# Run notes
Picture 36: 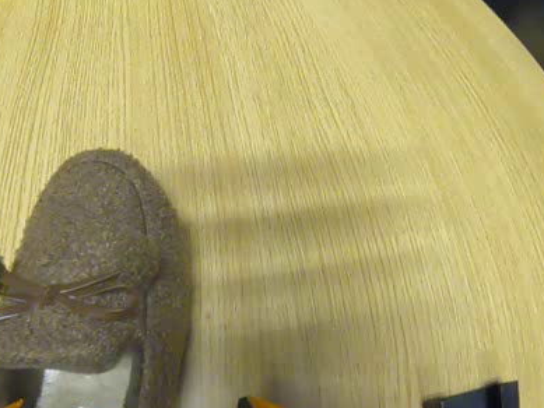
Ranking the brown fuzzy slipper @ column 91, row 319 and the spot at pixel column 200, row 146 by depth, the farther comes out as the spot at pixel column 200, row 146.
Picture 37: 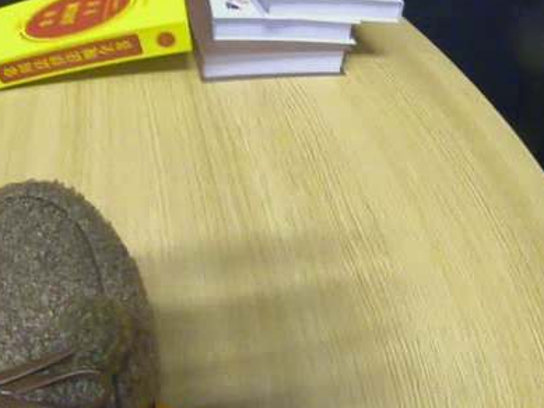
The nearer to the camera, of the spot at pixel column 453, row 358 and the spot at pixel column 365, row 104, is the spot at pixel column 453, row 358.
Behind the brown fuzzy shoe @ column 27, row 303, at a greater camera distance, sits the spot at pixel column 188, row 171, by 10 inches.
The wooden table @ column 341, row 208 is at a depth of 14 inches.
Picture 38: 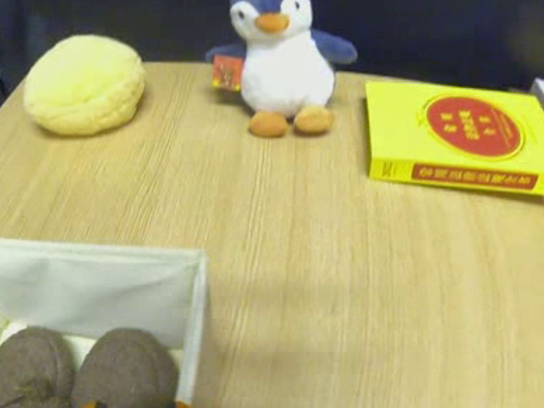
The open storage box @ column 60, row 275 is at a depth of 11 inches.
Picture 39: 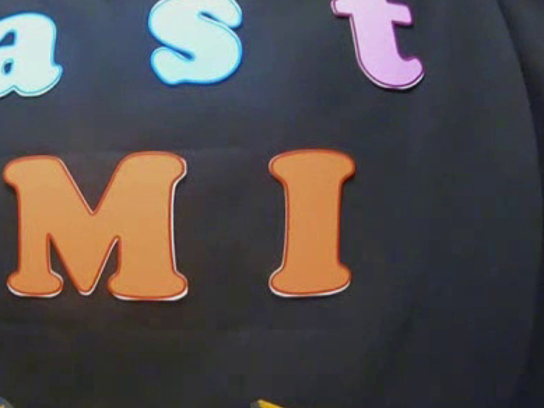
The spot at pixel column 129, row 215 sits 32 inches from the camera.
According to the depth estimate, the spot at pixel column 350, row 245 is 34 inches from the camera.
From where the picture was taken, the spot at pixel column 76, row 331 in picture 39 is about 32 inches away.
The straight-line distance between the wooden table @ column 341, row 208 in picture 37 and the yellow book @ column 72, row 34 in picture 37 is 13 inches.
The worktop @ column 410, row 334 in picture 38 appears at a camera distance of 16 inches.
